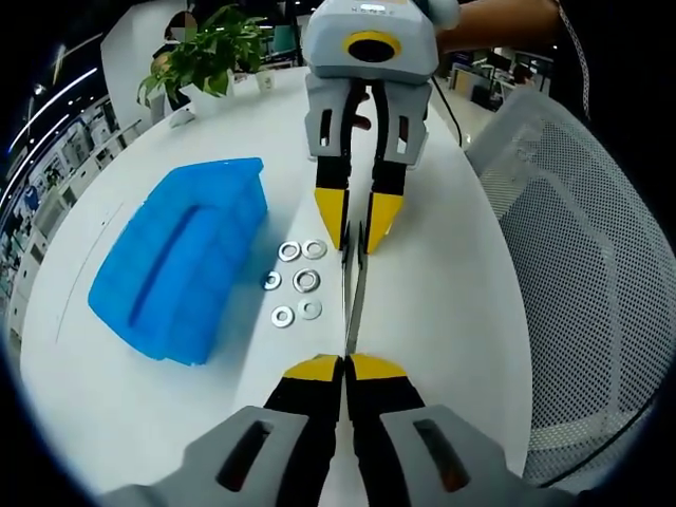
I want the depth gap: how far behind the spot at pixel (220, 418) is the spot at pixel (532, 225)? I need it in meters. 0.099 metres.
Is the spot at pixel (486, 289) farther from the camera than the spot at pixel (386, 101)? Yes.
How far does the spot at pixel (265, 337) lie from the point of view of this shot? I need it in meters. 0.131 metres.
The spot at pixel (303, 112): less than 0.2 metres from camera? No.
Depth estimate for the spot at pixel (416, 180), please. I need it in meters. 0.229 metres.
